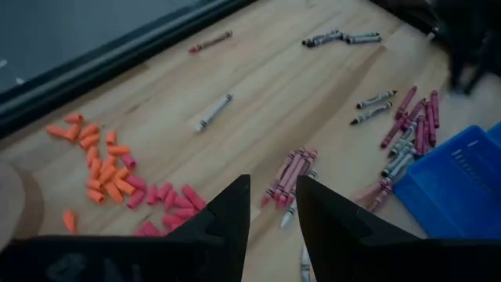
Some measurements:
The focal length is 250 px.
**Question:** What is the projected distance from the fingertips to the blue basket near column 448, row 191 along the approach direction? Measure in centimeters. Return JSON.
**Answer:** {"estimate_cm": 21.6}

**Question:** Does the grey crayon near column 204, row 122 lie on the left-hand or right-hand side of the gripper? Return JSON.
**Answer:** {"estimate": "left"}

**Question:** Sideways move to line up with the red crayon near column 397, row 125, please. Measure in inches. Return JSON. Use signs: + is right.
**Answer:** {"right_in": 8.6}

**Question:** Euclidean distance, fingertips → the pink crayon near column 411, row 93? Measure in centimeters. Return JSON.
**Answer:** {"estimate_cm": 44.2}

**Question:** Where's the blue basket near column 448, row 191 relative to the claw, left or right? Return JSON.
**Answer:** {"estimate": "right"}

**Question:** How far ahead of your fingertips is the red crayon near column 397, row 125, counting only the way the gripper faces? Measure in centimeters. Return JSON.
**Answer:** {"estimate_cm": 29.0}

